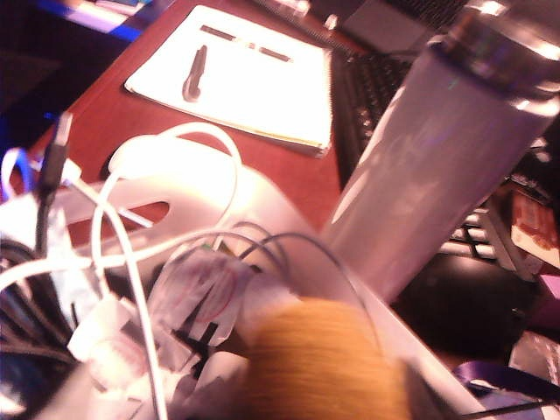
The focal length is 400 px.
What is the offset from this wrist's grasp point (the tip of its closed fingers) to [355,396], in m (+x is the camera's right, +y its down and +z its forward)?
(0.028, 0.013, 0.010)

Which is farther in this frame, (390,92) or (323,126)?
(390,92)

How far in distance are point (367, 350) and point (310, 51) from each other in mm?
583

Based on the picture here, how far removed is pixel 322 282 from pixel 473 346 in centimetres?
16.4

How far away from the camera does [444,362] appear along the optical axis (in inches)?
11.02

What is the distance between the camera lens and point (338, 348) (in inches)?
4.62

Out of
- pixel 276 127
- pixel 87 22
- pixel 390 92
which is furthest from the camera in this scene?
pixel 87 22

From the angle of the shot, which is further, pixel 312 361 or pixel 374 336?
pixel 374 336

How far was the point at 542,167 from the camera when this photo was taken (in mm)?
485

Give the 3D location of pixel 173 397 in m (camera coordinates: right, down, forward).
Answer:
(-0.038, 0.065, 0.138)

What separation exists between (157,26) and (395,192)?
0.45 meters

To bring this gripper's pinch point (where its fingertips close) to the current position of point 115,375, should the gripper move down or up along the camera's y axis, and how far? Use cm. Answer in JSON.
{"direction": "down", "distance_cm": 2.4}

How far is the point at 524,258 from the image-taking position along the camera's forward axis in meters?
0.38

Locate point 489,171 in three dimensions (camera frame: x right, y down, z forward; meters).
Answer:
(0.093, -0.017, 0.181)

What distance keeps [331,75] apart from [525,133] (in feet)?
1.45

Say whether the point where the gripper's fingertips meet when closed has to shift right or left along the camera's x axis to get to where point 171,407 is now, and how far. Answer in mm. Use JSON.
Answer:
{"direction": "left", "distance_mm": 29}

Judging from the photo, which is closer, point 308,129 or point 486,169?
point 486,169

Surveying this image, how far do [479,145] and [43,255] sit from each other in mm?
184

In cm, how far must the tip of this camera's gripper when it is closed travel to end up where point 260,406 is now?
2.8

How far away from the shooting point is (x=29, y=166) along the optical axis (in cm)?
16.5

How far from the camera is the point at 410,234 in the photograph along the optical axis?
0.20 metres

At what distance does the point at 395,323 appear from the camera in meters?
0.18

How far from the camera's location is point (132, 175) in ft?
0.99

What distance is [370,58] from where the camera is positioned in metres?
0.64

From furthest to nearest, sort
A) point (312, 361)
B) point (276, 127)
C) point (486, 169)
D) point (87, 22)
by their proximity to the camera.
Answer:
point (87, 22) → point (276, 127) → point (486, 169) → point (312, 361)

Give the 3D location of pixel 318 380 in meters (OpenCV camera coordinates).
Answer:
(0.009, 0.048, 0.111)

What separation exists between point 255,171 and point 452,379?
0.831ft
